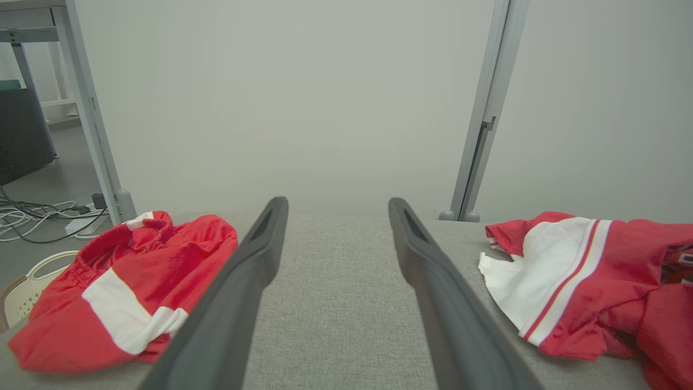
For the point at (x=195, y=161) versus the point at (x=108, y=303), the deeper object is the point at (x=195, y=161).
Measured from the camera, the point at (x=352, y=45) is 0.586 m away.
Relative to the camera, the point at (x=227, y=153) sits at a depth of 0.702 m.
Depth-wise, of the point at (x=207, y=195) and the point at (x=263, y=258), the nearer is the point at (x=263, y=258).
The estimated depth of the point at (x=90, y=300) from the camera is 0.214 m.
